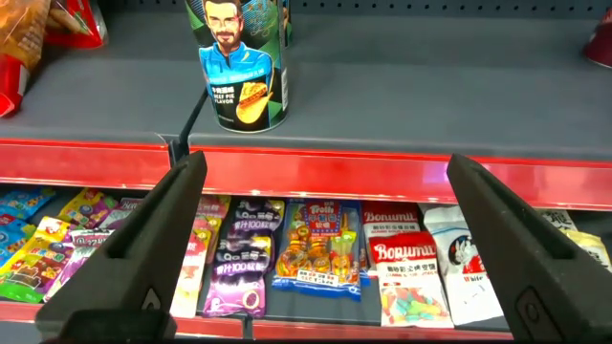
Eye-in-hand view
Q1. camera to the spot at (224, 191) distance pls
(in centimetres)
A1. 25.7 centimetres.

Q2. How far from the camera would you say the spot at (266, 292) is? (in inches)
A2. Its depth is about 22.3 inches.

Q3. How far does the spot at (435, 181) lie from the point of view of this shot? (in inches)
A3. It's about 9.7 inches away.

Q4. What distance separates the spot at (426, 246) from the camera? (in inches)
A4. Around 23.1 inches.

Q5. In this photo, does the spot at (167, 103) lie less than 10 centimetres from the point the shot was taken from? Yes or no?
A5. No

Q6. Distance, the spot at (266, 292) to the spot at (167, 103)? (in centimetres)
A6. About 39.6 centimetres.

